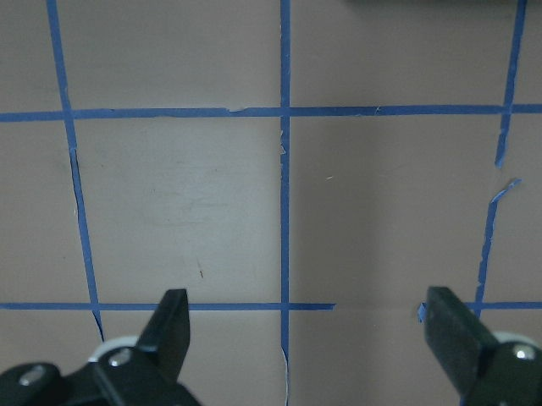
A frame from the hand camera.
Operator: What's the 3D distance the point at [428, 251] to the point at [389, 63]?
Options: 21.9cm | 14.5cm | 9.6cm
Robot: 21.9cm
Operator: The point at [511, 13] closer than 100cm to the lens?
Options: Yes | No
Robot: Yes
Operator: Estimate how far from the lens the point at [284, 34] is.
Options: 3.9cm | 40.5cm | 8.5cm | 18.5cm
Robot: 40.5cm
